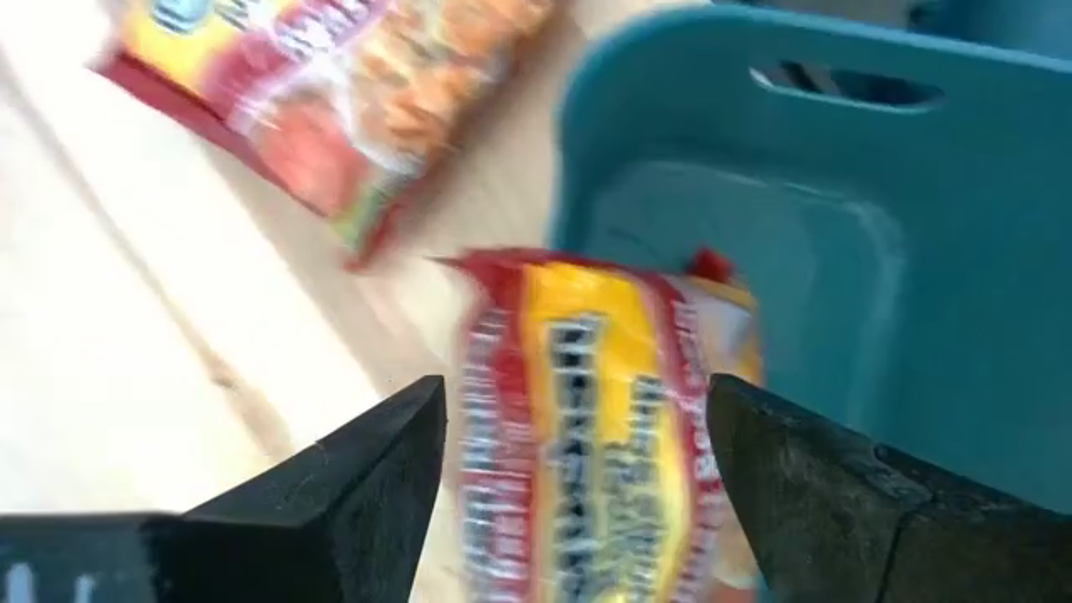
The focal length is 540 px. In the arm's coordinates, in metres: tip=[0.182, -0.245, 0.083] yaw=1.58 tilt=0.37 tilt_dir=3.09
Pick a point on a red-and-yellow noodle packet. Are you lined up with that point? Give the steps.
Red-and-yellow noodle packet: pixel (603, 419)
Where the gripper would land: (583, 391)
Gap right in the image ≈ 0.005 m
Gap up in the image ≈ -0.007 m
Image right, in the arm's axes = (cos(yaw), sin(yaw)) = (cos(1.58), sin(1.58)) = (-0.009, 1.000)
Image up, in the arm's axes = (-sin(yaw), cos(yaw)) = (-1.000, -0.009)
Move = gap right × image right + gap up × image up = 0.005 × (-0.009, 1.000) + (-0.007) × (-1.000, -0.009) = (0.007, 0.005) m
Goal = tip + move = (0.182, -0.245) + (0.007, 0.005) = (0.189, -0.240) m
Distance to move = √(0.007² + 0.005²) = 0.009 m
Lined up (within 0.02 m)? 0.009 < 0.02, so yes
